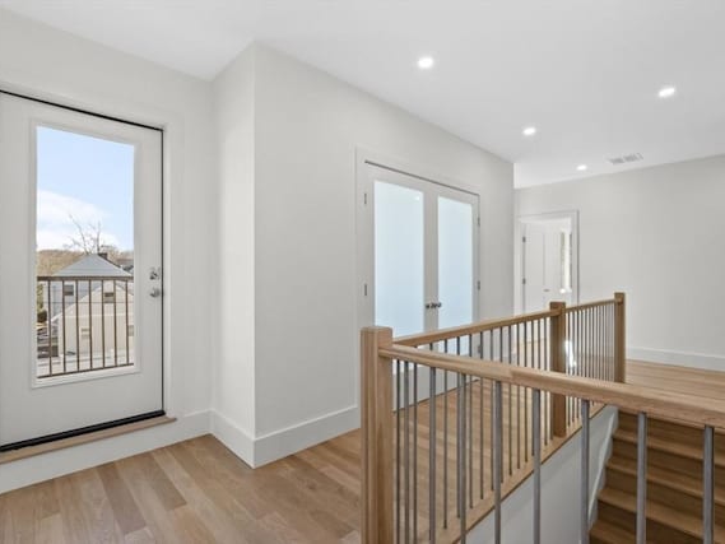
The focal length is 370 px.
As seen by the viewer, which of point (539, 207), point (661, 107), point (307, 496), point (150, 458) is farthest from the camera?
point (539, 207)

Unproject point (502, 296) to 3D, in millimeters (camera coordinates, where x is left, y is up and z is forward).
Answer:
(-1714, -296, 4600)

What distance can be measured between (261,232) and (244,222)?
166 millimetres

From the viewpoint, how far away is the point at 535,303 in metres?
6.37

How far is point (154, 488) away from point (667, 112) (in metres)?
4.92

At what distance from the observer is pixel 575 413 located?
308 cm

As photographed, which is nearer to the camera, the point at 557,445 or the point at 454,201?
the point at 557,445

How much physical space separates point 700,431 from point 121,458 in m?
4.69

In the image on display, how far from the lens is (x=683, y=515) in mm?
3051

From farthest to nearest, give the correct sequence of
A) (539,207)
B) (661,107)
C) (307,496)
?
1. (539,207)
2. (661,107)
3. (307,496)

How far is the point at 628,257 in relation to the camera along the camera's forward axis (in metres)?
5.23

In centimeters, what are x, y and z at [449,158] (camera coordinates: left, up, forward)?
(-89, 117, 388)

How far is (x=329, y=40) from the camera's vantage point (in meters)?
2.34

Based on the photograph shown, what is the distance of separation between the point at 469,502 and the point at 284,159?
89.8 inches

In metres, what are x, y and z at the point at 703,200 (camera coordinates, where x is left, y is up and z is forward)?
(-4.25, 0.89, 4.71)

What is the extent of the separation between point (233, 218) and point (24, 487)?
1.88 meters

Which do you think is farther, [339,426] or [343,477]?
[339,426]

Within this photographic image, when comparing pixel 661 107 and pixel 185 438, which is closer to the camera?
pixel 185 438

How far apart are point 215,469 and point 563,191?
19.5 feet

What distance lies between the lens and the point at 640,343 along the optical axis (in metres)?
5.12

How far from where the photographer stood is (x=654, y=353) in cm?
499

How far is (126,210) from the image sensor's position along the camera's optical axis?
2.51 m

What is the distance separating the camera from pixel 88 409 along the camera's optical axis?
2.33 metres
